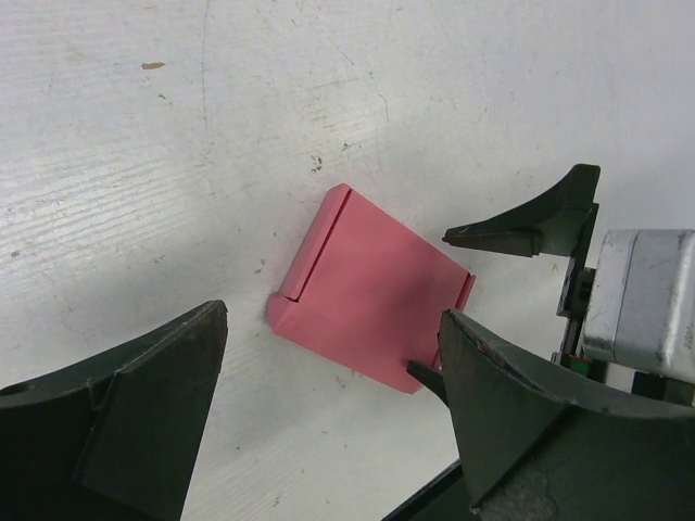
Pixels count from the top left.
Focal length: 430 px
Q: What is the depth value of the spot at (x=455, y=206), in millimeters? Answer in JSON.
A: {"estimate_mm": 348}
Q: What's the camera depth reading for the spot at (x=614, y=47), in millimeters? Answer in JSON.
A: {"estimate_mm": 449}
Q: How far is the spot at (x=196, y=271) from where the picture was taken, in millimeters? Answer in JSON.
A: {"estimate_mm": 252}
